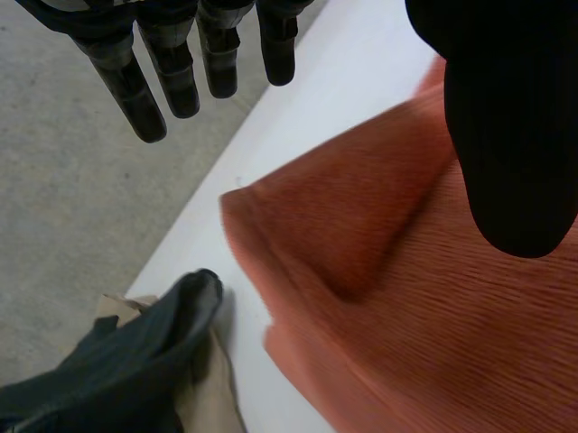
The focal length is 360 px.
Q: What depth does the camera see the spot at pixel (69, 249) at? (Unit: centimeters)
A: I'd say 51.6 centimeters.
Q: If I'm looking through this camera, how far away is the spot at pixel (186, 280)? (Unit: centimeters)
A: The depth is 23.6 centimeters.
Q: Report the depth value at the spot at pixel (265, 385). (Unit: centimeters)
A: Looks like 18.4 centimeters.
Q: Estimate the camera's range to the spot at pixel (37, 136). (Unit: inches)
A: 18.9 inches from the camera.
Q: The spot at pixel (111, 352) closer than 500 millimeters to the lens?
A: yes
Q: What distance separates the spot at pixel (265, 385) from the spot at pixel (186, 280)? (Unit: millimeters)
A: They're about 90 millimeters apart.
